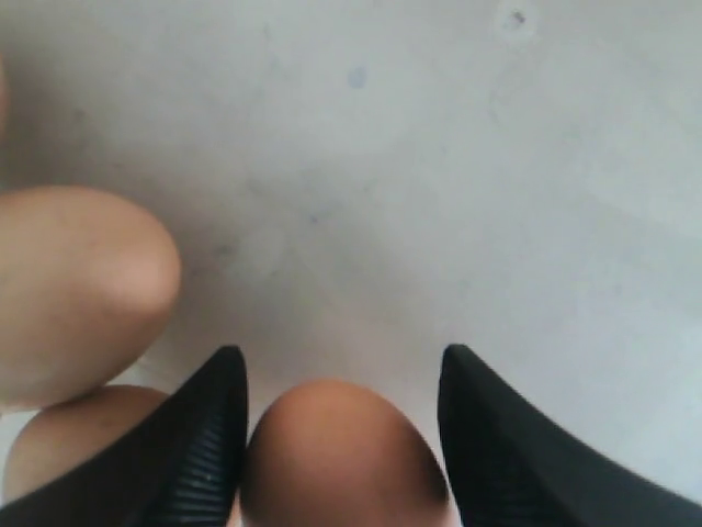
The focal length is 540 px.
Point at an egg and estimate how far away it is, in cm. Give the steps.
Pixel: (337, 460)
Endpoints: (248, 453), (431, 453)
Size in the image = 431 - 248 = 183 px
Physical size ≈ 3.5 cm
Distance from the camera = focal length · physical size / size in the image = 540 · 3.5 / 183 = 10.3 cm
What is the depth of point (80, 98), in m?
0.121
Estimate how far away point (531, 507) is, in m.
0.073
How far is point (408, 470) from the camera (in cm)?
9.7
